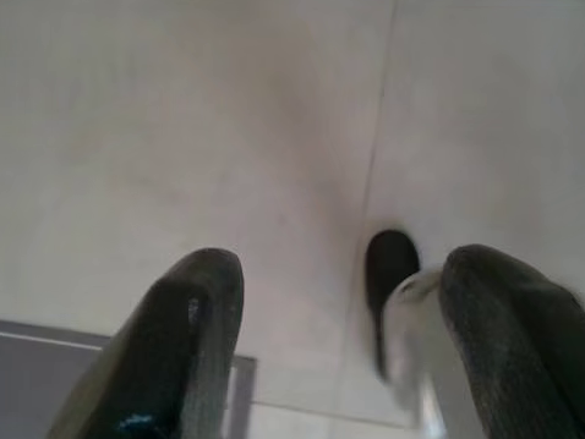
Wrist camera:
**Question:** quick q: the spot at pixel <417, 22> under 90 cm from the cam?
**Answer:** yep

**Question:** From where the camera is, is the spot at pixel <250, 187> the more distant one compared to the spot at pixel <513, 340>?
**Answer:** yep

**Question:** How far does the camera sit from the spot at pixel <329, 152>? I need it in centimeters. Round it.
**Answer:** 63 cm from the camera.

**Question:** In this picture, how far from the camera is the spot at pixel <266, 402>? I need it in centimeters. Round it.
**Answer:** Close to 65 cm.

**Question:** Distance, the spot at pixel <513, 340> to the spot at pixel <329, 152>? I need it in centimeters. Round it.
**Answer:** They're about 57 cm apart.

**Question:** Does the spot at pixel <424, 20> sit beyond the 100 cm mark from the camera?
**Answer:** nope

